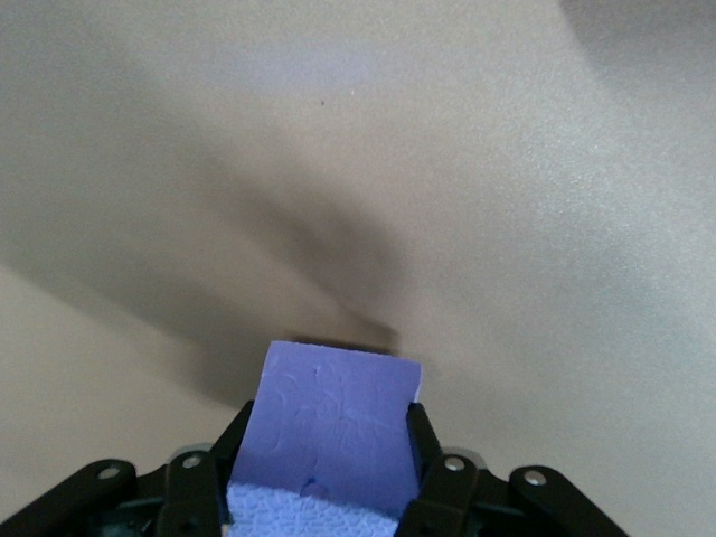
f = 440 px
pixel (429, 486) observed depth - 0.103 meters.
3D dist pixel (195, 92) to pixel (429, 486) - 0.132 meters.
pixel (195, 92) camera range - 0.136 meters.
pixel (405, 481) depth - 0.123 meters.
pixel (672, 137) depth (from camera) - 0.137 meters.
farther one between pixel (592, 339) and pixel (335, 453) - Pixel (592, 339).
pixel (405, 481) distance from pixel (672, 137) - 0.136 meters.
